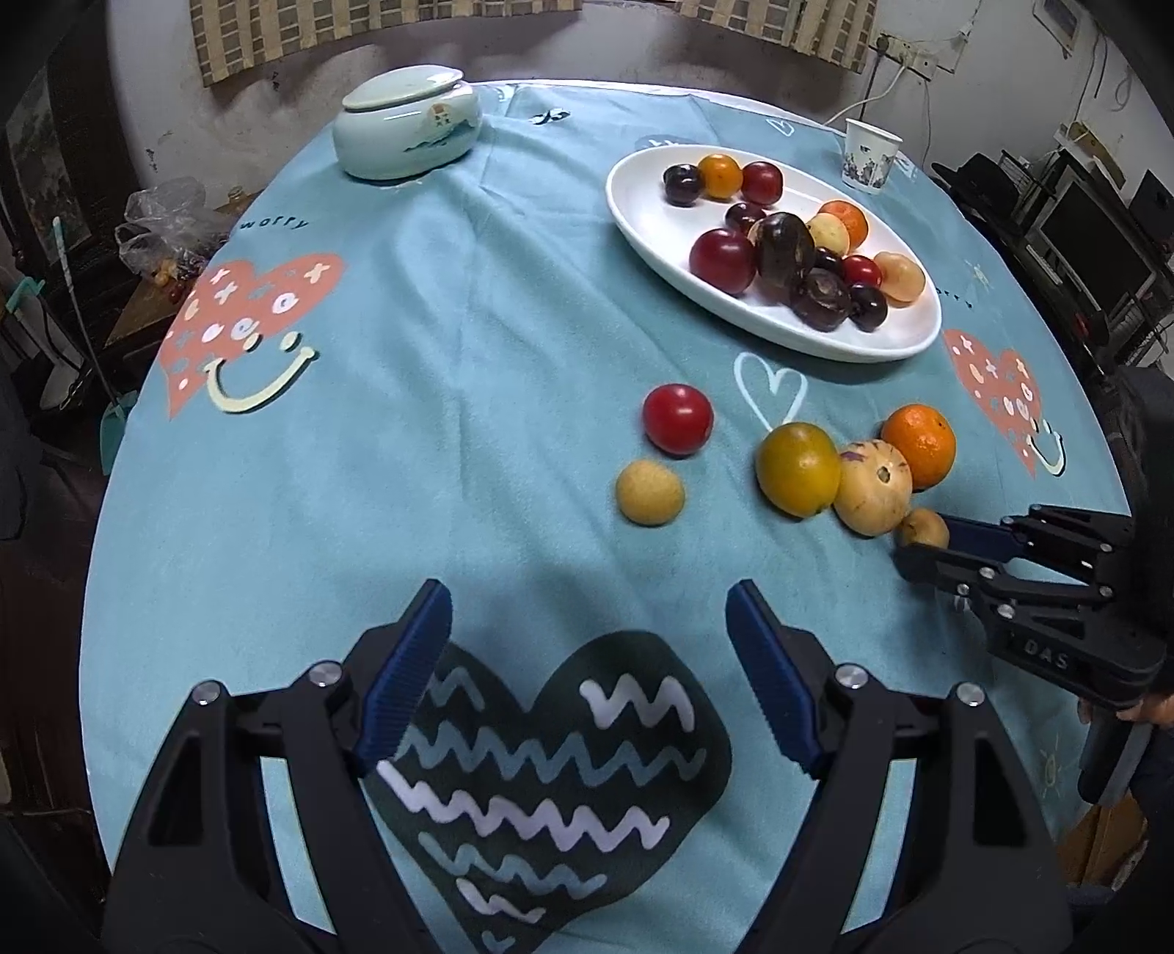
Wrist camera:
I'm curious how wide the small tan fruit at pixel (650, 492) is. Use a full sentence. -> The span of the small tan fruit at pixel (650, 492) from edge to edge is 2.8 cm.
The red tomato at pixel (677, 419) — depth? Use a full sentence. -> Measured from the camera, the red tomato at pixel (677, 419) is 18.3 cm away.
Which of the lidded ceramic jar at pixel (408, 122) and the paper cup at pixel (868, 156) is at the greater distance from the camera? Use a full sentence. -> Depth comparison of the lidded ceramic jar at pixel (408, 122) and the paper cup at pixel (868, 156): the farther is the paper cup.
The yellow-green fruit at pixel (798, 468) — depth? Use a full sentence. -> The z-distance from the camera to the yellow-green fruit at pixel (798, 468) is 16.9 cm.
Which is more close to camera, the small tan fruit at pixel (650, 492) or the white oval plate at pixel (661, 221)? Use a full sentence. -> Between the white oval plate at pixel (661, 221) and the small tan fruit at pixel (650, 492), the nearer to the camera turns out to be the small tan fruit.
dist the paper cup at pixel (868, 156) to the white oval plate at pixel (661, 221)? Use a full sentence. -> Taking depth into account, the paper cup at pixel (868, 156) and the white oval plate at pixel (661, 221) are 31.9 cm apart.
